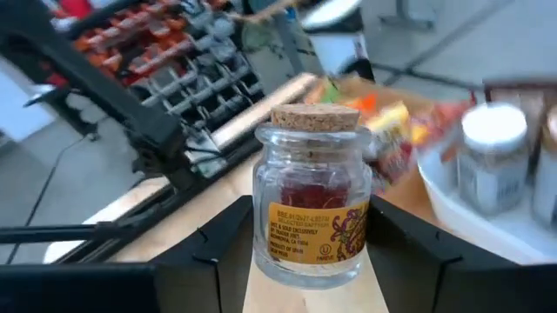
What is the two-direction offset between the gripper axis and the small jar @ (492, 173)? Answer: right by 7.2 inches, down by 1.8 inches
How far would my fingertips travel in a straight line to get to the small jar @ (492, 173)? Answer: 9.2 inches
